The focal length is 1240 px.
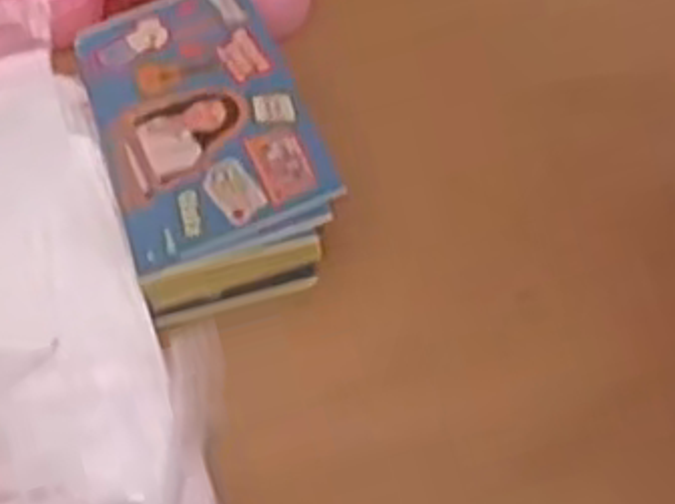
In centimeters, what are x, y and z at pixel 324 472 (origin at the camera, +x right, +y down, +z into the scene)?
(-0.4, 7.4, 41.7)

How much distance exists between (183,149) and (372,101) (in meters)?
0.082

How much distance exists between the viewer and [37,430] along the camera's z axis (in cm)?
38.3

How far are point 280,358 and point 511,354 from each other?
86 mm

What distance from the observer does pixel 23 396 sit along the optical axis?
1.268 ft

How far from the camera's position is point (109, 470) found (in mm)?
381

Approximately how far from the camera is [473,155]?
0.455 m

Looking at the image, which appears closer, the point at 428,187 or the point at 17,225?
the point at 17,225

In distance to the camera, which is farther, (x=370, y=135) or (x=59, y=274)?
(x=370, y=135)

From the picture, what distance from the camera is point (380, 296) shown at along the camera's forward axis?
0.439 meters

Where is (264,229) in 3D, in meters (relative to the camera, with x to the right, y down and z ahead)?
(-0.024, -0.007, 0.406)

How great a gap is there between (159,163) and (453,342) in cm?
12.2

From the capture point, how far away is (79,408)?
387mm

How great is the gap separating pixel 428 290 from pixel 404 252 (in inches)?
0.64

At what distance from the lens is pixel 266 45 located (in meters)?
0.428

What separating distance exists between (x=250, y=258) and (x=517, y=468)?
0.398 feet

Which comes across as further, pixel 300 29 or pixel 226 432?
pixel 300 29

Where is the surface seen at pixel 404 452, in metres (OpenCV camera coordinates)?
(0.023, 0.069, 0.429)

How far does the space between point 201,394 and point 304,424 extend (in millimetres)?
40

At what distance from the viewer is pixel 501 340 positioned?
17.58 inches

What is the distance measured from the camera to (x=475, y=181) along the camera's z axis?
1.491 ft
